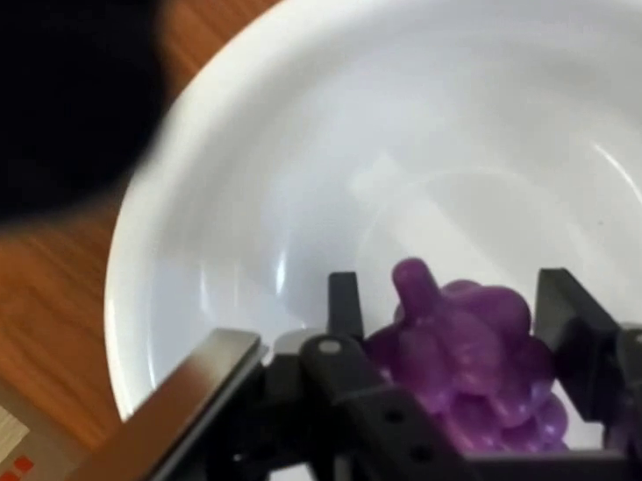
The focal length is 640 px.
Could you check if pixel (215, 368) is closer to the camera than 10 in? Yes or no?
Yes
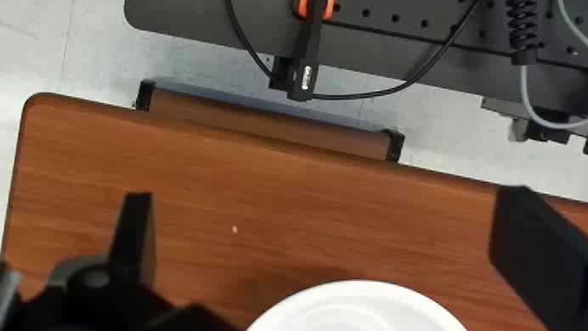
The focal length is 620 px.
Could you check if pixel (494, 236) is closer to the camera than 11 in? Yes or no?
Yes
